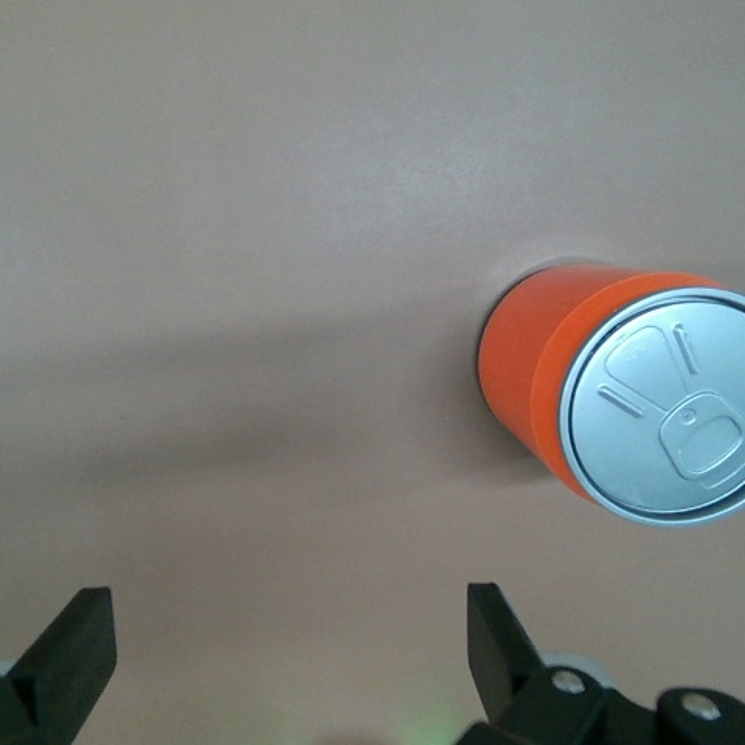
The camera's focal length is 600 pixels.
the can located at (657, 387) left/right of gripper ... right
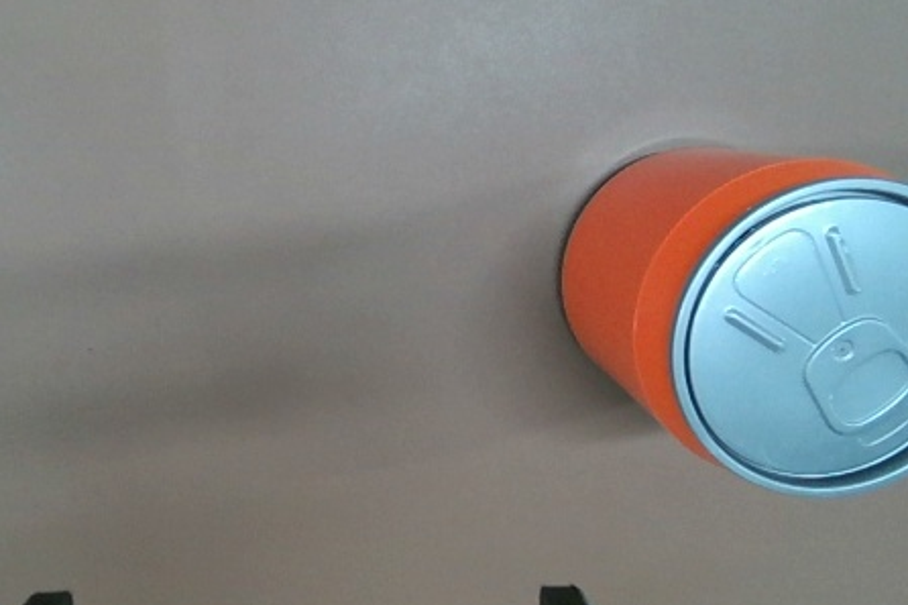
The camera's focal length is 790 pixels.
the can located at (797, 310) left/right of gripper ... right
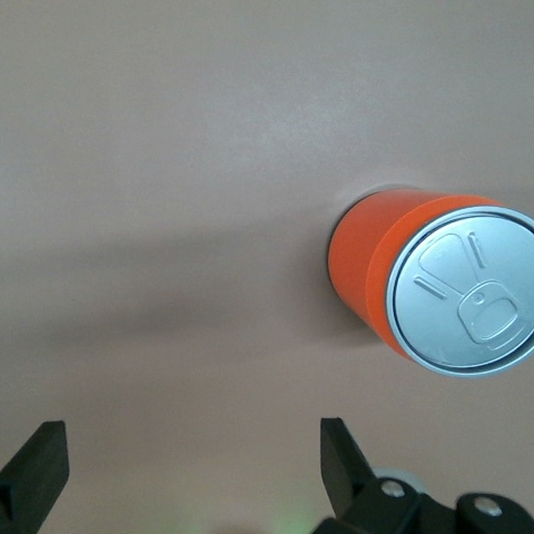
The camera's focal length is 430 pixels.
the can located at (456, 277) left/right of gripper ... right
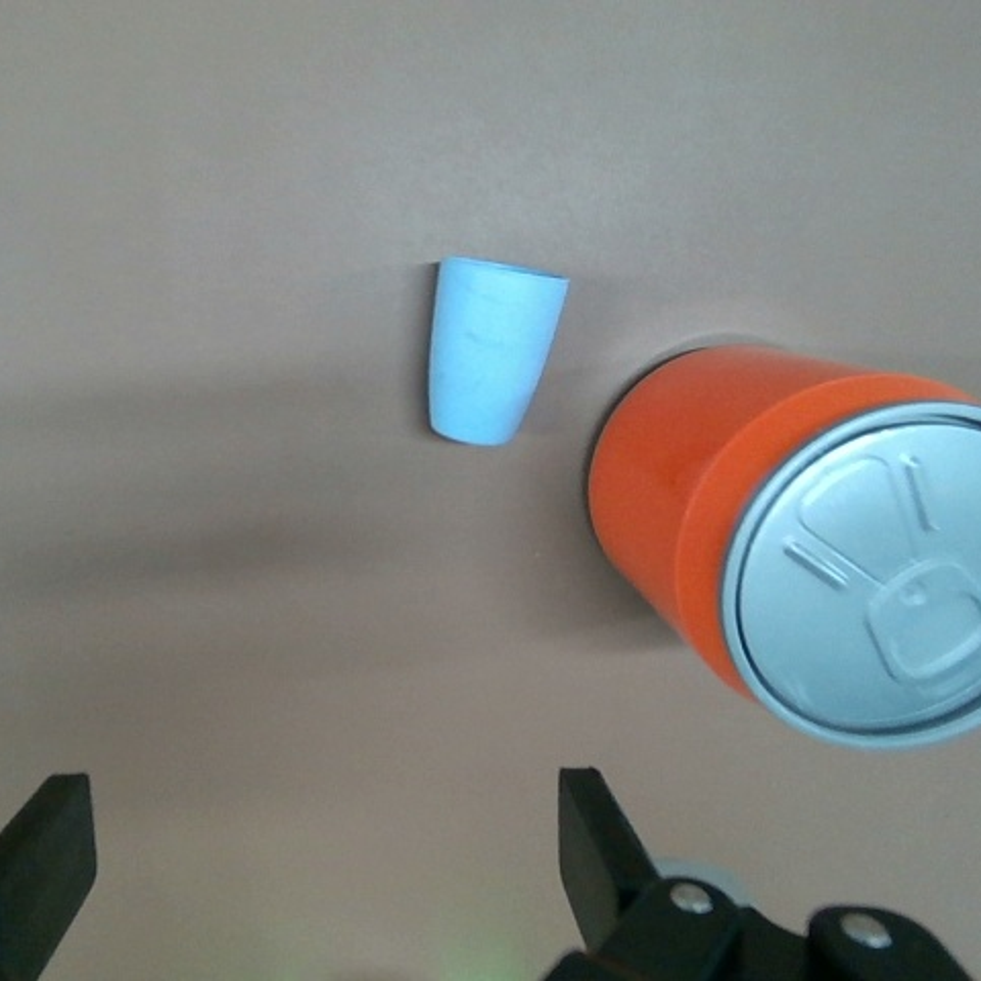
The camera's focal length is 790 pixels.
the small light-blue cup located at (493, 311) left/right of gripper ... right
